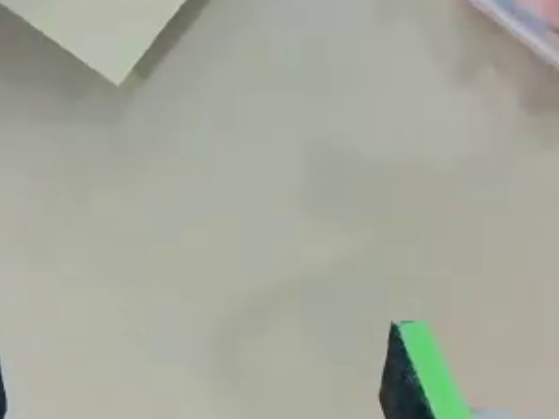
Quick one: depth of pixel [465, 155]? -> 375 millimetres or so.
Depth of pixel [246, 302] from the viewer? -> That's 367 millimetres.
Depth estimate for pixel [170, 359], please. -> It's 364 millimetres away.
